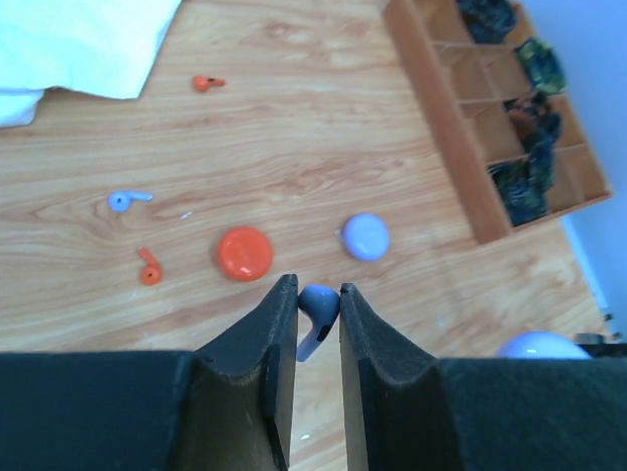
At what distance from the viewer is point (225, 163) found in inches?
15.01

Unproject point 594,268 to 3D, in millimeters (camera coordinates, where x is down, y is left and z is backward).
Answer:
(54, -466, -639)

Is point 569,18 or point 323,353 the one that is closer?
point 323,353

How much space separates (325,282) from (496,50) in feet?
1.426

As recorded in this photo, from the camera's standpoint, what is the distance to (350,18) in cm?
51.9

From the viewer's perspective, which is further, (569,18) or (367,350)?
(569,18)

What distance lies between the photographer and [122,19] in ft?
1.181

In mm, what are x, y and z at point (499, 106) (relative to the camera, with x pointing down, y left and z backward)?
(-172, -248, -520)

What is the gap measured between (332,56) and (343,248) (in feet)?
0.804

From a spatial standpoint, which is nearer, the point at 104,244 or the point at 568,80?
the point at 104,244

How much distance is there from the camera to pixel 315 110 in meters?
0.447

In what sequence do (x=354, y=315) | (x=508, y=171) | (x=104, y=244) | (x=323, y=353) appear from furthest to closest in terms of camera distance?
1. (x=508, y=171)
2. (x=323, y=353)
3. (x=104, y=244)
4. (x=354, y=315)

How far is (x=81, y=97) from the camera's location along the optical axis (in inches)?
13.46

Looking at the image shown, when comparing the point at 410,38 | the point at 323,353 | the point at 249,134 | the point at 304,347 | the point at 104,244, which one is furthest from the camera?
the point at 410,38

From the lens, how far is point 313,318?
0.470 ft

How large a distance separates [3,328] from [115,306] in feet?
0.231

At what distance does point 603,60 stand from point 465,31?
8.90 inches

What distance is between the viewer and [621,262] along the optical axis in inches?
23.82

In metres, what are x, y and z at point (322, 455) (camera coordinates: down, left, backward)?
(0.190, -0.008, -0.336)

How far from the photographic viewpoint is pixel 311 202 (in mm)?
409

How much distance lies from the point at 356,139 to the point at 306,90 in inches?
3.15

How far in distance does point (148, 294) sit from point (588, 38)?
70.0cm

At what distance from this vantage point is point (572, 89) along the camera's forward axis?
0.615m
